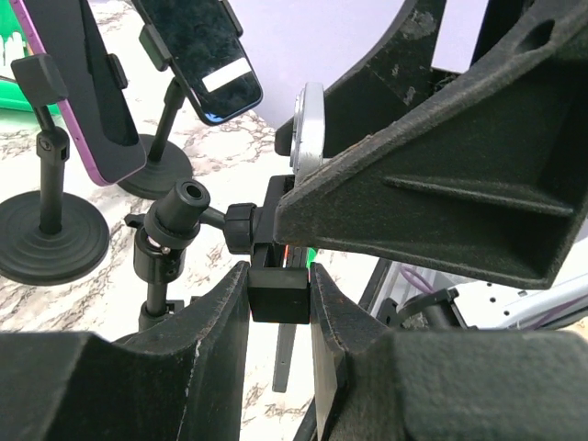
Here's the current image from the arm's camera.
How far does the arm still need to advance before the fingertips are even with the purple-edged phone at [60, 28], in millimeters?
152 millimeters forward.
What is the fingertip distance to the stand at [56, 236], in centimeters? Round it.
roughly 33 centimeters
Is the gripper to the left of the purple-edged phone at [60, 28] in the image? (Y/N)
N
